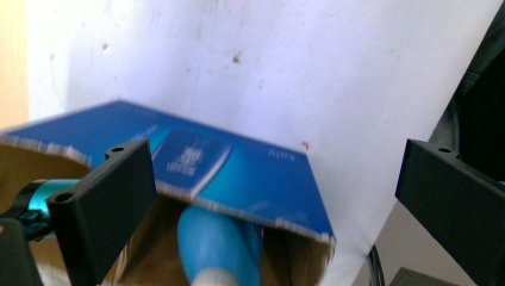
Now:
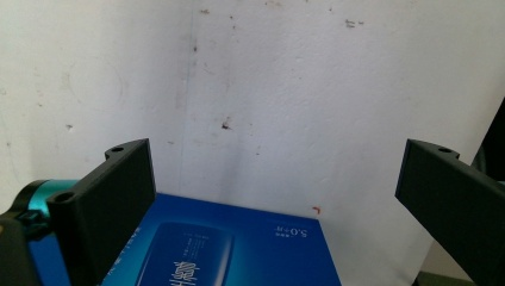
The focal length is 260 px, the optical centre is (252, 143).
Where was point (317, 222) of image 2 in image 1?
[305, 157]
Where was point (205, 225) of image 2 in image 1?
[210, 138]
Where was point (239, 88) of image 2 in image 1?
[251, 27]
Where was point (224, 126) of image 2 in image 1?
[235, 60]
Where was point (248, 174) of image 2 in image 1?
[250, 105]
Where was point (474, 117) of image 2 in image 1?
[446, 74]
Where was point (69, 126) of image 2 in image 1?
[105, 47]
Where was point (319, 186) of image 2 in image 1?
[310, 123]
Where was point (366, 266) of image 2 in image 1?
[343, 204]
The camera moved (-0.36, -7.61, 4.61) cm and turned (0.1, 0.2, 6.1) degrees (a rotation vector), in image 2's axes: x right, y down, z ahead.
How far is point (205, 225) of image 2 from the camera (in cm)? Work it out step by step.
In image 1: (210, 138)
Lens distortion: small
Without the rotation = (210, 138) rotated by (-0.1, -0.2, -6.1) degrees = (209, 143)
Shift in y = 143 - 225 = -82 px
Pixels from centre = 143 - 143 = 0 px
Depth = (focal length * move down - pixels from centre * move ahead) / shift = (260 * (-7.61) - 0 * 4.61) / (-82) = (-1978.6 - 0) / (-82) = -1978.6 / (-82) = 24.1 cm
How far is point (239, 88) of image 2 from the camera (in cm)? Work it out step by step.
In image 1: (251, 27)
Lens distortion: small
Without the rotation = (251, 27) rotated by (-0.1, -0.2, -6.1) degrees = (238, 28)
Shift in y = 28 - 88 = -60 px
Pixels from centre = 28 - 143 = -115 px
Depth = (focal length * move down - pixels from centre * move ahead) / shift = (260 * (-7.61) - (-115) * 4.61) / (-60) = (-1978.6 - (-530.15)) / (-60) = -1448.45 / (-60) = 24.1 cm
